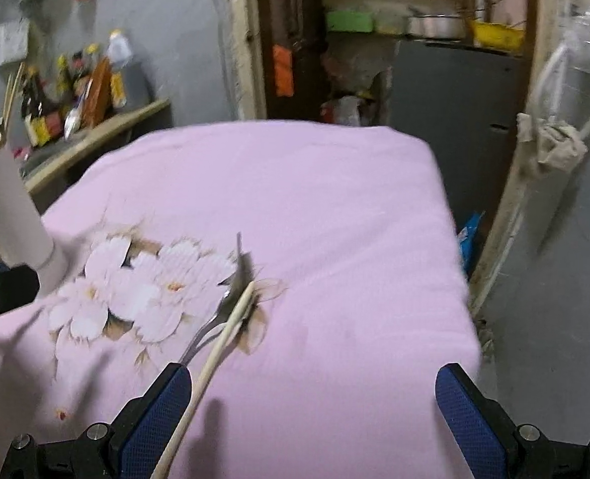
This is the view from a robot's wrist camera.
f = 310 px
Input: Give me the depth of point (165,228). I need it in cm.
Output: 24.7
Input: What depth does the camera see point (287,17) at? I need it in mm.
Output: 1198
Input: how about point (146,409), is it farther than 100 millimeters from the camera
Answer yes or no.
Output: no
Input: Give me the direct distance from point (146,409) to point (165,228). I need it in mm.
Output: 194
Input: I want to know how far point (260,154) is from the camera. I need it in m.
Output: 0.340
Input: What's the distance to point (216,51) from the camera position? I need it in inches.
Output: 25.7
